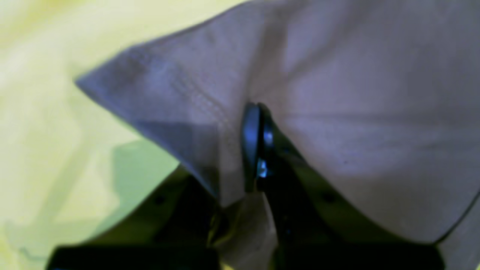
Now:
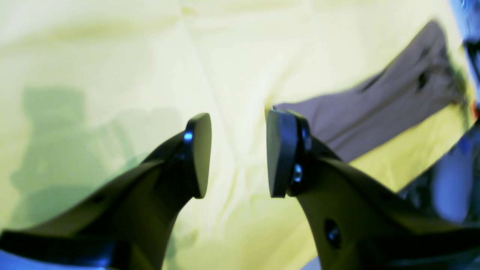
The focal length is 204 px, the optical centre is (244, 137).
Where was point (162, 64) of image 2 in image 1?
out of view
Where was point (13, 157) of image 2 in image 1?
out of view
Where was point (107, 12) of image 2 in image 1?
out of view
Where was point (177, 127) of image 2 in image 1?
out of view
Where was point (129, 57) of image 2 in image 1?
out of view
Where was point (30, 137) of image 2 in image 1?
out of view
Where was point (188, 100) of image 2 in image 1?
out of view
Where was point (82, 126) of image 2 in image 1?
out of view
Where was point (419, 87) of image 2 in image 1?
out of view
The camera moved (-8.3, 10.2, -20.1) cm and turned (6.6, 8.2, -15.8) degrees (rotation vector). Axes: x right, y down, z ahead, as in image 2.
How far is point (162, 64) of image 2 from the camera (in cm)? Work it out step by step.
Match in image 1: out of view, so can't triangulate
Estimated depth ≈ 23.8 cm
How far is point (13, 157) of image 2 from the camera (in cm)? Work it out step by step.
Match in image 1: out of view, so can't triangulate
Estimated depth ≈ 18.0 cm
